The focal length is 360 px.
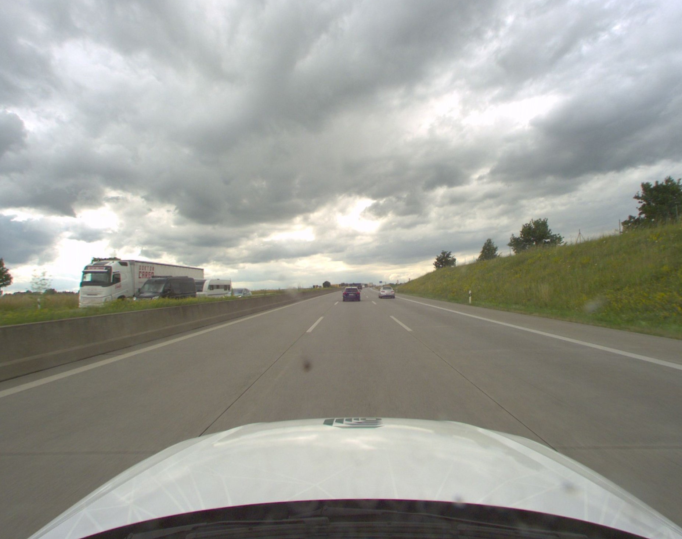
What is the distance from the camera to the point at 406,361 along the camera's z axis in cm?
695

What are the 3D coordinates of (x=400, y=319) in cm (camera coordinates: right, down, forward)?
(267, 224, 1594)

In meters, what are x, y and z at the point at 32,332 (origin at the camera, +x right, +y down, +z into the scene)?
(-5.87, 1.19, 6.87)

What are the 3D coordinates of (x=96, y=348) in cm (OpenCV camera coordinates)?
(-569, 183, 833)

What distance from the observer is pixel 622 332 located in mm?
10567

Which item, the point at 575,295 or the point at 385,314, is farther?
the point at 575,295

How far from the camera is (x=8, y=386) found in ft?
18.9

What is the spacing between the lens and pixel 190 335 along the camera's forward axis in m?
11.6

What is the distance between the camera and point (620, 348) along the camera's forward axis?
796 cm

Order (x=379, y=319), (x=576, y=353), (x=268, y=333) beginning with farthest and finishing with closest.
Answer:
(x=379, y=319)
(x=268, y=333)
(x=576, y=353)

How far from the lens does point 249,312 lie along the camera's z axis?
20593mm

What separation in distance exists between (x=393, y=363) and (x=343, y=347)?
2121 mm

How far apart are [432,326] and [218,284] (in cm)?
2895

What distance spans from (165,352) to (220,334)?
10.8 feet

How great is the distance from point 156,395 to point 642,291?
2041 centimetres

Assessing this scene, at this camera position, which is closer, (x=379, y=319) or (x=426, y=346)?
(x=426, y=346)

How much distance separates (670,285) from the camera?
1580 centimetres

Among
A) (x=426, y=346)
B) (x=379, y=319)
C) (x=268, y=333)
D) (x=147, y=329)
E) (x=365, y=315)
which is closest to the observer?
(x=426, y=346)

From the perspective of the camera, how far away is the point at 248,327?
1372cm

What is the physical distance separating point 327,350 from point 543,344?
537 centimetres

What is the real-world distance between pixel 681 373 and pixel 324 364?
6105 mm

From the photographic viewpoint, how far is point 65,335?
7.60 m

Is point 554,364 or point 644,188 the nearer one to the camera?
point 554,364
